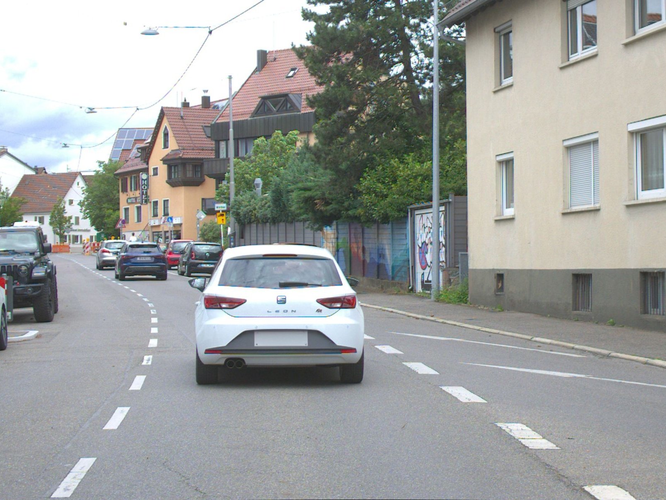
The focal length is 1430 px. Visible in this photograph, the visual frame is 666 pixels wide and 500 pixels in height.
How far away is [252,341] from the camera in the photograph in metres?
13.6

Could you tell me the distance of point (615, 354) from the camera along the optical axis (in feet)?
66.7

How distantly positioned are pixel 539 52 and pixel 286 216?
98.1ft

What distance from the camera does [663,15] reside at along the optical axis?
25.2 meters

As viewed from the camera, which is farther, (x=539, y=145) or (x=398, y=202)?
(x=398, y=202)

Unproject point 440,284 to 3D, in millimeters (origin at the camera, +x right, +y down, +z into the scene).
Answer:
(2854, 900, 37802)

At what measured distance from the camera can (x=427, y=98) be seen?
42.5 meters

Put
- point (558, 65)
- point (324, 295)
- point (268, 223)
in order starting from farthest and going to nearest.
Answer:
point (268, 223)
point (558, 65)
point (324, 295)

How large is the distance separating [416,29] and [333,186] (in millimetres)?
6359

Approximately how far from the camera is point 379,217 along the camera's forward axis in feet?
133

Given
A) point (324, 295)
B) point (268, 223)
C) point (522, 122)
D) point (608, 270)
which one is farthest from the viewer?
point (268, 223)

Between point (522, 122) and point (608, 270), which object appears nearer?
point (608, 270)

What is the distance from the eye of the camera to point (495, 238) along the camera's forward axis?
3263cm

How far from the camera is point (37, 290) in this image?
27.4 metres

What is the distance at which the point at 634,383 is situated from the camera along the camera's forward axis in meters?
16.2

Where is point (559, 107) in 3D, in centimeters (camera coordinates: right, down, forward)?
(456, -285, 2866)

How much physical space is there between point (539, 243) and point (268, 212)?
3337cm

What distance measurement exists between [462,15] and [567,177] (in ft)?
40.9

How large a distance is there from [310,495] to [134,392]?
238 inches

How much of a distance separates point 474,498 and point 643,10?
59.5ft

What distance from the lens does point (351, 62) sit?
42.0 m

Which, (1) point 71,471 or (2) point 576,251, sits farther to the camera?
(2) point 576,251

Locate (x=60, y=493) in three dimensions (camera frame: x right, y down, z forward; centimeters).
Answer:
(-165, 147, 867)
